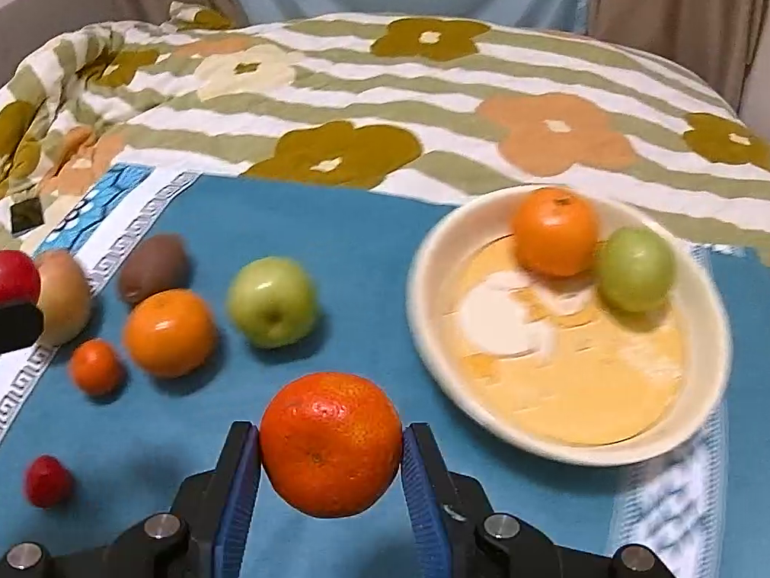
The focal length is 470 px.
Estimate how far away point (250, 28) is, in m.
1.178
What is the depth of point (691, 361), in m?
0.220
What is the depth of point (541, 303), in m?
0.273
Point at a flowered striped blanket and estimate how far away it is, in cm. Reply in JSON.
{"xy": [403, 104], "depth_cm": 79.0}
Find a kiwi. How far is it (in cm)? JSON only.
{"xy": [153, 277], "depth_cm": 31.0}
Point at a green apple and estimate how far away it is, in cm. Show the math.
Position in the image: (271, 303)
Edge pixels: (228, 313), (317, 291)
Size in pixels = √((317 - 228)² + (313 - 291)²) = 92 px
Physical size ≈ 5.3 cm
Distance from the camera = focal length · physical size / size in pixels = 470 · 5.3 / 92 = 27.1 cm
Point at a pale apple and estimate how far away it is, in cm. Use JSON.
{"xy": [65, 299], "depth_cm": 29.5}
